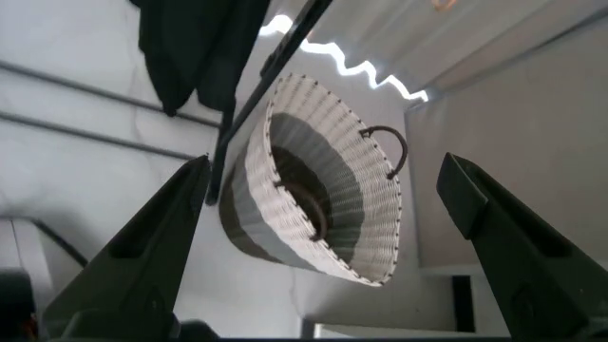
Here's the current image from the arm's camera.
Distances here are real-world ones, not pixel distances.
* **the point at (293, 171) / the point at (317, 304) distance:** 491 mm
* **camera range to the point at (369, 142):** 819 mm
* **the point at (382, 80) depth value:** 1556 mm
